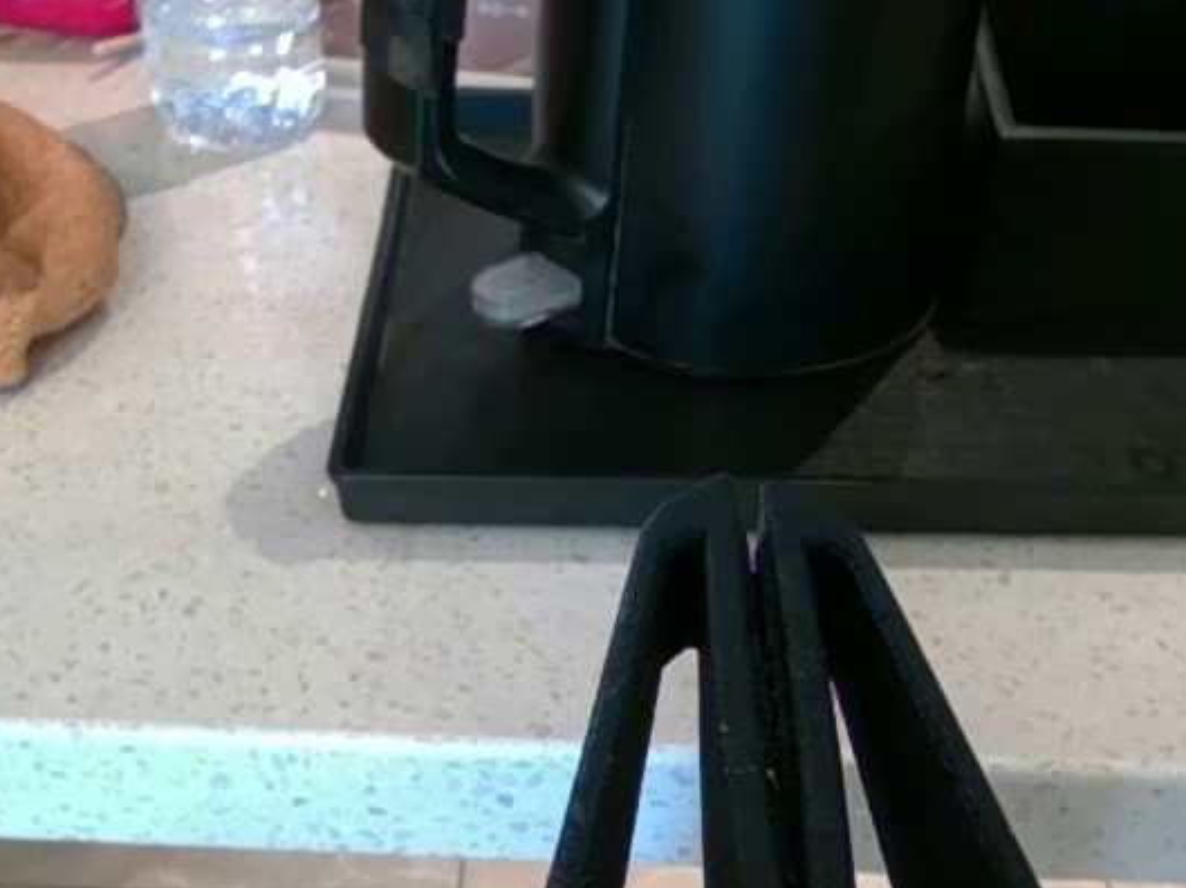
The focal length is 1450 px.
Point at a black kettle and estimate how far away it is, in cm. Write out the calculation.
Position in the image: (725, 180)
Edges: (366, 80), (967, 80)
Apparent size = 967 − 366 = 601 px
Real size ≈ 17.1 cm
Depth = focal length × real size ÷ apparent size = 1450 × 17.1 ÷ 601 = 41.3 cm
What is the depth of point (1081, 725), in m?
0.353
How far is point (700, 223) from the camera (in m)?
0.416
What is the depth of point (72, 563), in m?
0.382
